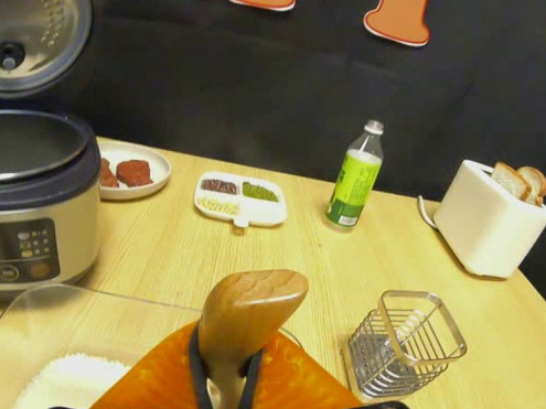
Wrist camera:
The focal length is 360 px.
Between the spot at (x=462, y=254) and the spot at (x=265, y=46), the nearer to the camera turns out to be the spot at (x=462, y=254).
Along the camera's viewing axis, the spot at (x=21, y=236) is 24.2 centimetres out.
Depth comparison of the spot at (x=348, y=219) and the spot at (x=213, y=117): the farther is the spot at (x=213, y=117).
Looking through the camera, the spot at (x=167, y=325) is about 25.7 centimetres away.
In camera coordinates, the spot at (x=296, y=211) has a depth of 64.8 centimetres.
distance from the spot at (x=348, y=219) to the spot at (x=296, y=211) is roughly 10.0 centimetres
